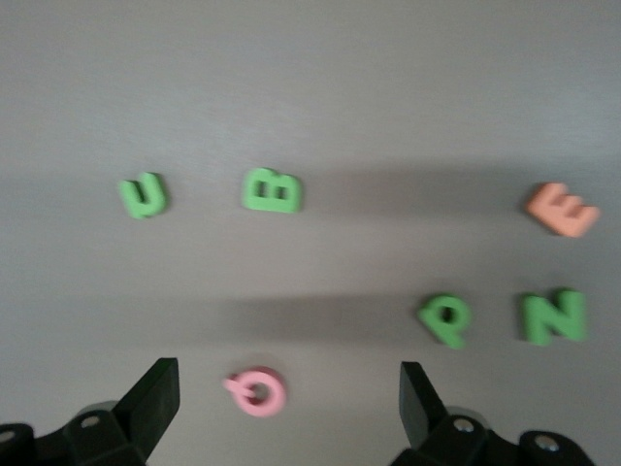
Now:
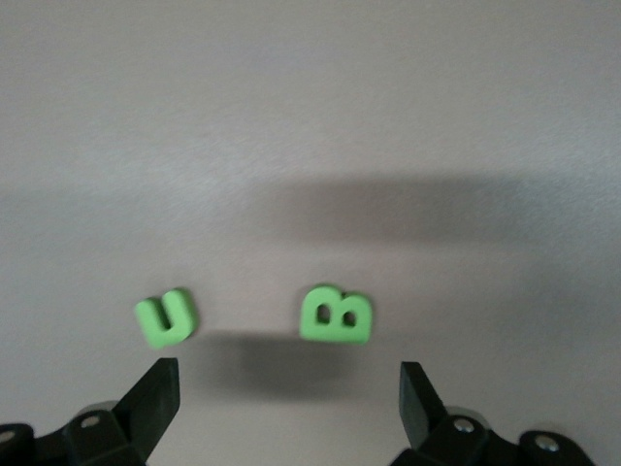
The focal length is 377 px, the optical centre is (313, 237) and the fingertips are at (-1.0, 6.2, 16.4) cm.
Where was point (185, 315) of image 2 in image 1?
[160, 194]
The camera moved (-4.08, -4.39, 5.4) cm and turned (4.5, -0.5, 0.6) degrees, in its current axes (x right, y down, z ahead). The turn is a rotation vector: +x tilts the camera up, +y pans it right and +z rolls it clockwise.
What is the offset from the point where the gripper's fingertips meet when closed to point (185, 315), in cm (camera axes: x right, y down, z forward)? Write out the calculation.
In image 1: (160, 194)
Lens distortion: small
Without the rotation = (160, 194) rotated by (-4.5, 0.5, -0.6) degrees = (164, 225)
Disparity in y = 225 - 315 = -90 px
Pixels from centre = 225 - 237 = -12 px
Depth = (focal length * move down - pixels from centre * move ahead) / disparity = (377 * (-4.39) - (-12) * 5.4) / (-90) = (-1655.03 - (-64.8)) / (-90) = -1590.23 / (-90) = 17.7 cm
Right of the camera = (x - centre x) * depth / focal length = (185 - 313) * 17.7 / 377 = -6.0 cm
Down from the camera = (y - centre y) * depth / focal length = (315 - 237) * 17.7 / 377 = 3.7 cm
Offset = (right, down, depth) - fingertips = (-6.0, 3.7, 17.7) - (-1.0, 6.2, 16.4) = (-5.0, -2.5, 1.3) cm
If I closed now, would that point be between the fingertips? no
